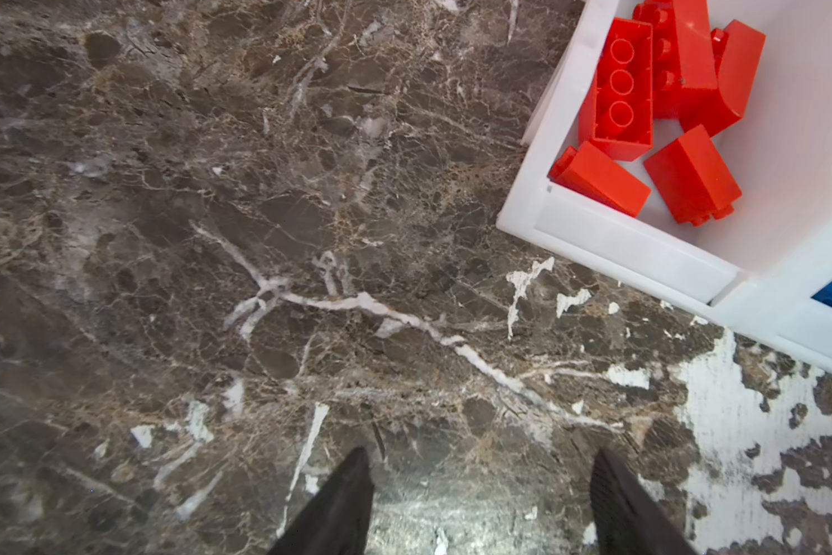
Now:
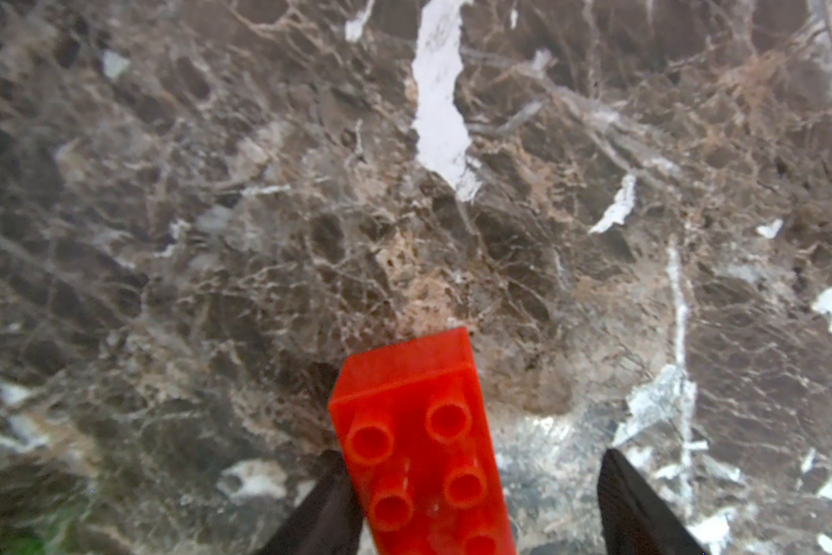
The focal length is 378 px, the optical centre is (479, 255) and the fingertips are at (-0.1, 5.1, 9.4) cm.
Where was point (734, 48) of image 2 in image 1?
[466, 442]
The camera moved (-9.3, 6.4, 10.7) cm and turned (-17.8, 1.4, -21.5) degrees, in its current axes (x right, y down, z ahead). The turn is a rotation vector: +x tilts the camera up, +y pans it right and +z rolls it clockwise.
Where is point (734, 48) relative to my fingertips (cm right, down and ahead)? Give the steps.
In image 1: (466, 442)
Lens distortion: small
With the camera's turn undone = (466, 442) rotated by (17.8, -1.4, 21.5) degrees = (417, 297)
Disparity in x = 417 - 734 = -317 px
Pixels from centre = 417 - 479 = -62 px
Depth = (focal length * move right - pixels from centre * move ahead) / disparity = (378 * (-9.3) - (-62) * 10.7) / (-317) = (-3515.4 - (-663.4)) / (-317) = -2852 / (-317) = 9.0 cm
Right of the camera ~ 6.1 cm
Down from the camera ~ -4.6 cm
Offset = (right, down, depth) - fingertips = (6.1, -4.6, 9.0) - (-0.1, 5.1, 9.4) = (6.2, -9.7, -0.4) cm
Between the fingers? no
